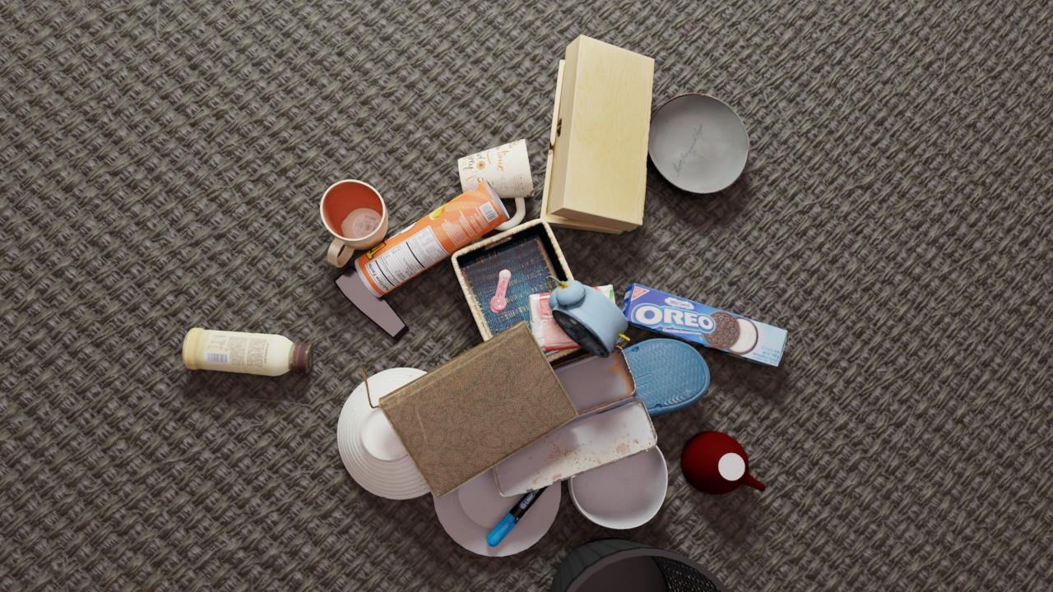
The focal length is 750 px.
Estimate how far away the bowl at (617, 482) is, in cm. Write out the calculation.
Opposite edges: (573, 504), (667, 470)
Physical size ≈ 13.5 cm
Size in the image = √((667 − 573)² + (504 − 470)²) = 100 px
Distance = focal length × physical size ÷ size in the image = 750 × 13.5 ÷ 100 = 101.2 cm
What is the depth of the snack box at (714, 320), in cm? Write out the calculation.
Opposite edges: (623, 300), (783, 350)
Physical size ≈ 23.6 cm
Size in the image = √((783 − 623)² + (350 − 300)²) = 168 px
Distance = focal length × physical size ÷ size in the image = 750 × 23.6 ÷ 168 = 105.4 cm
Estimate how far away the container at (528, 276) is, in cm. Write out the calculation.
Opposite edges: (464, 296), (563, 254)
Physical size ≈ 15.0 cm
Size in the image = √((563 − 464)² + (296 − 254)²) = 108 px
Distance = focal length × physical size ÷ size in the image = 750 × 15.0 ÷ 108 = 104.2 cm
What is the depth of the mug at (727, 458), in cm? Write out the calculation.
Opposite edges: (682, 449), (765, 488)
Physical size ≈ 12.3 cm
Size in the image = √((765 − 682)² + (488 − 449)²) = 92 px
Distance = focal length × physical size ÷ size in the image = 750 × 12.3 ÷ 92 = 100.3 cm
